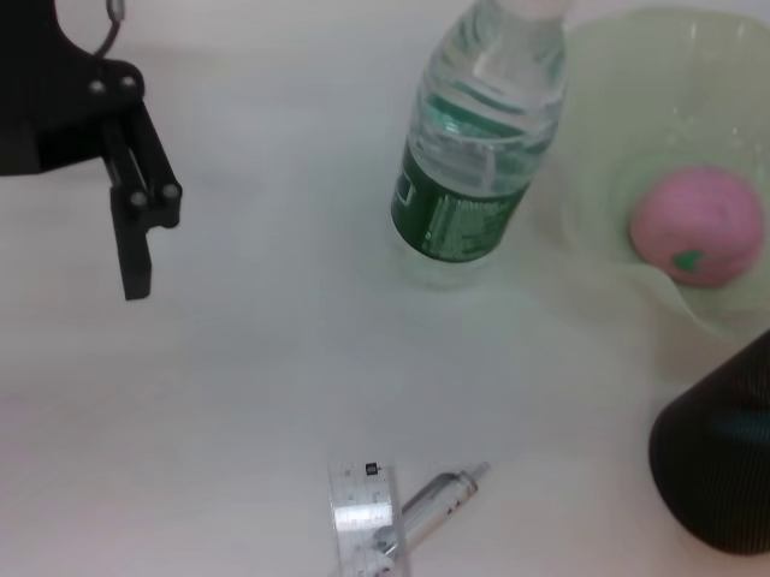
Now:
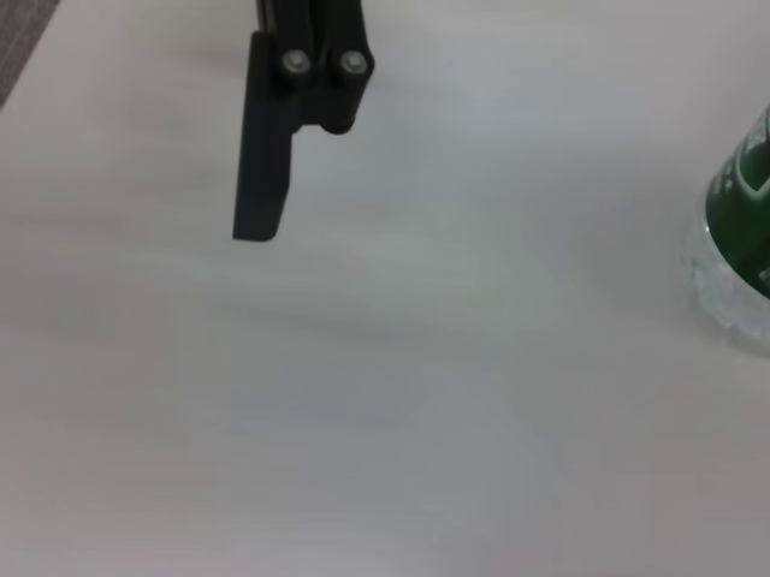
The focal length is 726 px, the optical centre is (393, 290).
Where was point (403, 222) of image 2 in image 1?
[212, 257]
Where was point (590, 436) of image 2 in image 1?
[352, 362]
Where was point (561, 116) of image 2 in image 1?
[303, 164]
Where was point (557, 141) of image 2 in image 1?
[304, 181]
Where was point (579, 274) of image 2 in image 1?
[332, 266]
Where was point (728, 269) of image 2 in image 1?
[409, 247]
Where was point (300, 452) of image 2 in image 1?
[176, 415]
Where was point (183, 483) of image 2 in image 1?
[105, 451]
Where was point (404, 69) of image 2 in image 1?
[190, 150]
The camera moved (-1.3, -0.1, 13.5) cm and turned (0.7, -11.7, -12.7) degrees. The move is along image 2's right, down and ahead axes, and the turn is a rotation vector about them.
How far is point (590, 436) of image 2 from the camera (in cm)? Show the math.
In image 1: (352, 362)
Lens distortion: small
Corrected for the turn = (352, 362) rotated by (-0.7, 11.7, 12.7) degrees = (484, 377)
Parallax in x = 484 - 590 = -106 px
Pixels from centre = 484 - 393 = 91 px
Depth = (focal length * move right - pixels from centre * move ahead) / parallax = (726 * (-1.3) - 91 * 13.5) / (-106) = (-943.8 - 1228.5) / (-106) = -2172.3 / (-106) = 20.5 cm
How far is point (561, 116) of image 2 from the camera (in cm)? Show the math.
In image 1: (303, 164)
Lens distortion: small
Corrected for the turn = (303, 164) rotated by (-0.7, 11.7, 12.7) degrees = (480, 173)
Parallax in x = 480 - 561 = -81 px
Pixels from centre = 480 - 393 = 87 px
Depth = (focal length * move right - pixels from centre * move ahead) / parallax = (726 * (-1.3) - 87 * 13.5) / (-81) = (-943.8 - 1174.5) / (-81) = -2118.3 / (-81) = 26.2 cm
